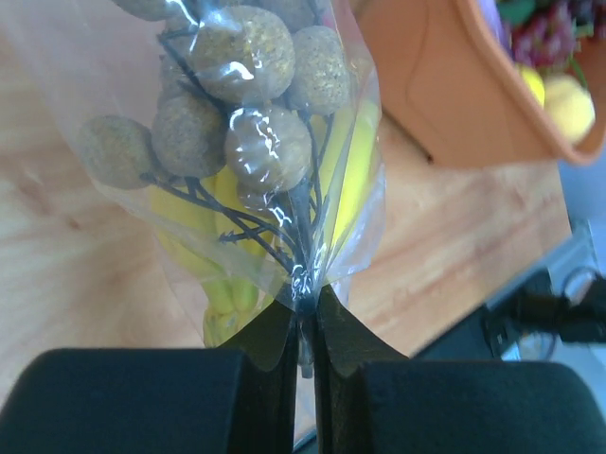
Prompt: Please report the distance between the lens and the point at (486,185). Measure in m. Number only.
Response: 0.556

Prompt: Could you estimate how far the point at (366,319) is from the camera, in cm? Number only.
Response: 41.6

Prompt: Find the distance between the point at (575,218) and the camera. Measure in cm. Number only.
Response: 73.5

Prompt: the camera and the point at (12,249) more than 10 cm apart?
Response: Yes

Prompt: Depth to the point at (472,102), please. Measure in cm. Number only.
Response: 34.3

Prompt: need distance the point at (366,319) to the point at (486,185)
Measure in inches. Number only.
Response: 11.7

